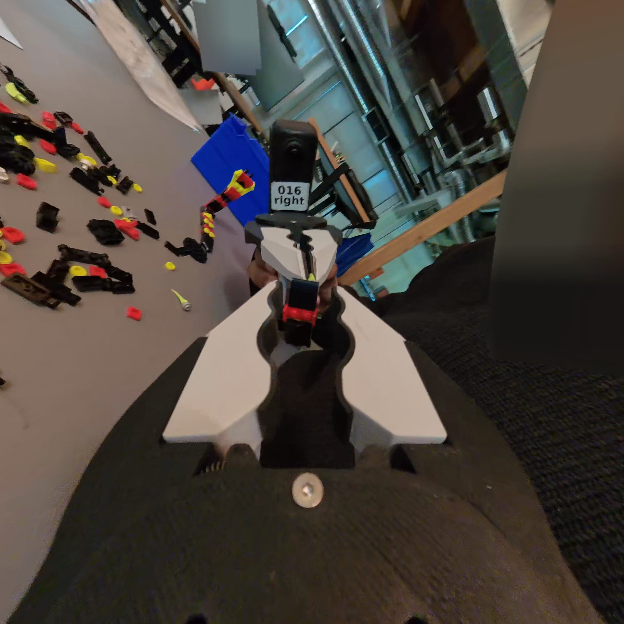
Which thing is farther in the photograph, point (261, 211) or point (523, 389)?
point (261, 211)

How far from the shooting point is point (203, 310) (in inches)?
10.20

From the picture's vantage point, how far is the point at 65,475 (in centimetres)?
11.0

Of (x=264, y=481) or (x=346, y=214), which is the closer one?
(x=264, y=481)

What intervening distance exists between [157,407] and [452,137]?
16.404 ft

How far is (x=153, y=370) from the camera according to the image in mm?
174

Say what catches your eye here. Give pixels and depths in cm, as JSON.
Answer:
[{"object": "grey table", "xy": [84, 354], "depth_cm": 14.1}, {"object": "dark sweater", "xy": [523, 422], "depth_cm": 15.7}, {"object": "red tile", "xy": [133, 313], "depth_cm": 18.1}, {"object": "built red-yellow-black strip", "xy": [229, 196], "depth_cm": 36.8}]

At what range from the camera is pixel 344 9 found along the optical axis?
4172 mm

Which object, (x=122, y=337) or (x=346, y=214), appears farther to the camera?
(x=346, y=214)

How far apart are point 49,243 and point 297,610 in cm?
21.2

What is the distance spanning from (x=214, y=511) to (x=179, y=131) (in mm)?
618

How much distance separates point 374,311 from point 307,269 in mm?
249

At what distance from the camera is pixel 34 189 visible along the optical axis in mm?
167

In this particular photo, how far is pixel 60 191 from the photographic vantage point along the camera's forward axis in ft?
0.602

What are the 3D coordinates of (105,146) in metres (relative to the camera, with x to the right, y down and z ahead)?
(-0.204, -0.163, 0.258)

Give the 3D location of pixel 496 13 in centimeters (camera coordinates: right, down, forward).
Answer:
(132.9, -214.9, 188.7)

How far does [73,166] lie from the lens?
0.675 feet

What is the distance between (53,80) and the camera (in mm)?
240
